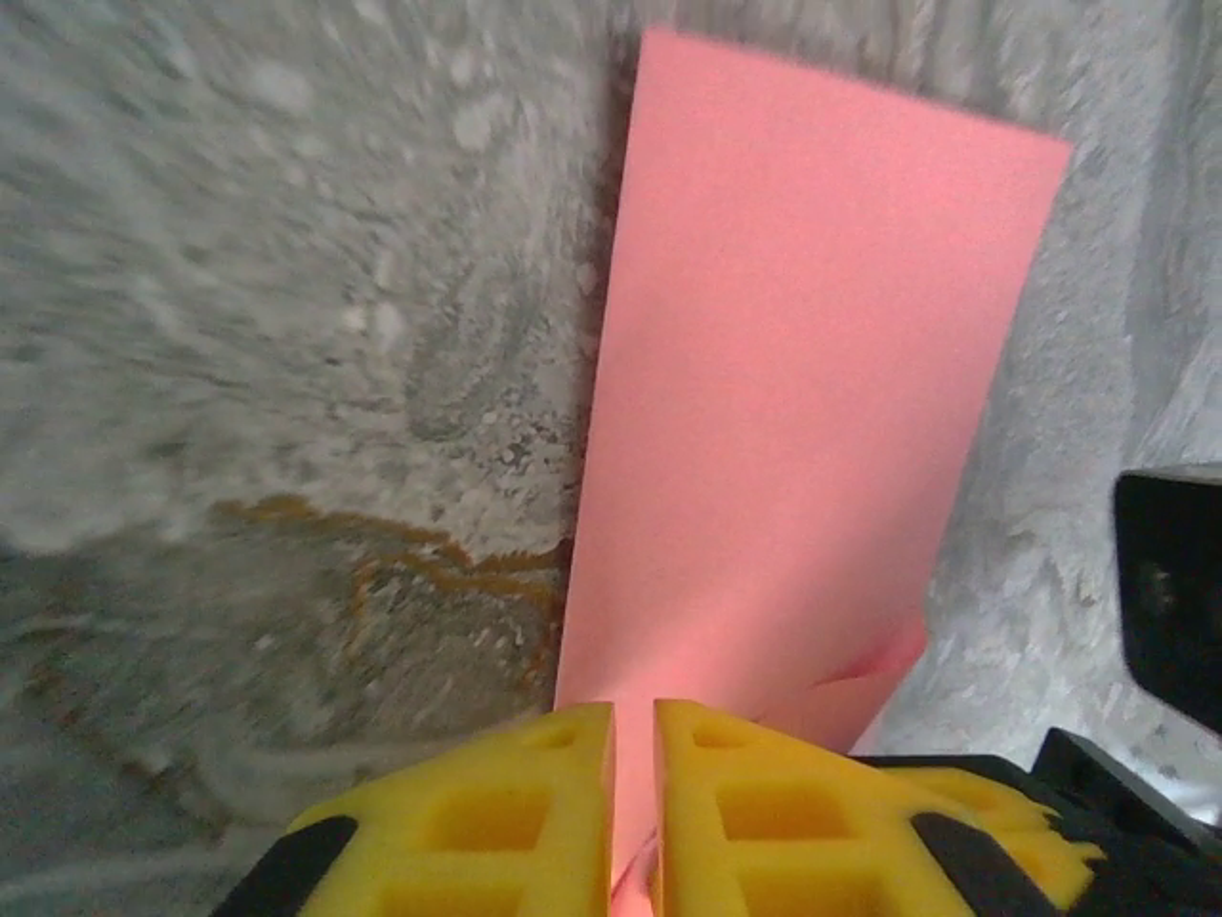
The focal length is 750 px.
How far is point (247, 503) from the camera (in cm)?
6.2
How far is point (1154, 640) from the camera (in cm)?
13.7
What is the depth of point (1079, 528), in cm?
21.8
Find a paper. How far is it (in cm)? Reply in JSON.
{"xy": [829, 234], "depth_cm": 9.4}
